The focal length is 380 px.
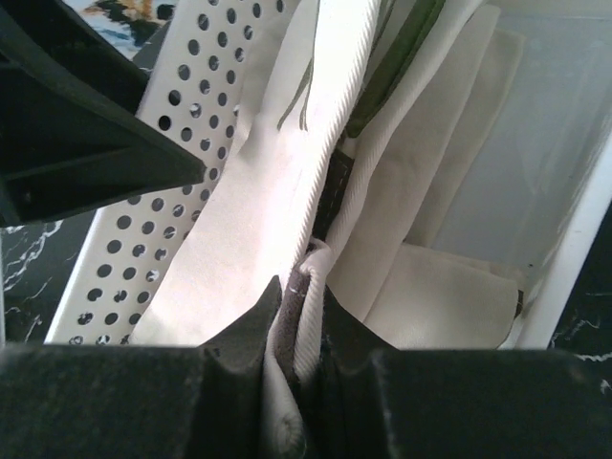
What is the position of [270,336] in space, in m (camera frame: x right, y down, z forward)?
(-0.008, 0.023, 0.085)

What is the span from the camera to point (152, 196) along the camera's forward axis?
0.205 metres

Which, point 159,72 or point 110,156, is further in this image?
point 159,72

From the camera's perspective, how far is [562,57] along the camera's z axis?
176 millimetres

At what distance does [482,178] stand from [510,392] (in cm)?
17.4

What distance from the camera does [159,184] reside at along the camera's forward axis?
0.580 ft

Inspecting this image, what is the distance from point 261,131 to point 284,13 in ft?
0.289

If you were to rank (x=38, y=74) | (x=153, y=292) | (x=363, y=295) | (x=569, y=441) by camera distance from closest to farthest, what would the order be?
(x=569, y=441), (x=38, y=74), (x=363, y=295), (x=153, y=292)

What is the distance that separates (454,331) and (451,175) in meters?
0.077

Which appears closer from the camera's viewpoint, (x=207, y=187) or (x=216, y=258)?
(x=216, y=258)

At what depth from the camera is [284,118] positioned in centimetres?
18.8

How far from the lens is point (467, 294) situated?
173 millimetres

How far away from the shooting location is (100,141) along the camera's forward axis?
15.3cm

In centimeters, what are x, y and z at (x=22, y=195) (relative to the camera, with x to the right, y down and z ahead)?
(-11.6, -1.6, 15.1)

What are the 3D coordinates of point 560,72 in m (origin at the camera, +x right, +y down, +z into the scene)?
(0.120, -0.076, 0.175)

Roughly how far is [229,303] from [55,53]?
14.6 cm

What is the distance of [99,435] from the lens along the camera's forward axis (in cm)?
2.9

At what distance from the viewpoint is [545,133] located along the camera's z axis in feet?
0.571

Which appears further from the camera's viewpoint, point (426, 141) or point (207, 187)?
point (207, 187)

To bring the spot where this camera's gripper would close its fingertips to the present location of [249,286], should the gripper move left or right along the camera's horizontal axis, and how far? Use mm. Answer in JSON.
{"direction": "left", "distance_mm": 27}

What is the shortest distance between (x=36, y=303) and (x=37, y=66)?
0.331 meters

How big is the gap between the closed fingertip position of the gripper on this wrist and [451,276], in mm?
77

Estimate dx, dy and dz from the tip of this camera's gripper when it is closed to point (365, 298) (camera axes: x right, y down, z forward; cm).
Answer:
(3.1, 1.2, 3.2)

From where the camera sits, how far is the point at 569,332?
0.498 feet

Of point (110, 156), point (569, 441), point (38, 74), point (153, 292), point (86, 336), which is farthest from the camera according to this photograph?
point (153, 292)

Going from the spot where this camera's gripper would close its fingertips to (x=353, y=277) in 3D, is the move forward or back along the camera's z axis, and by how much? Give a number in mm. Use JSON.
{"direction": "forward", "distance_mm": 32}

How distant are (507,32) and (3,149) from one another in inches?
9.19
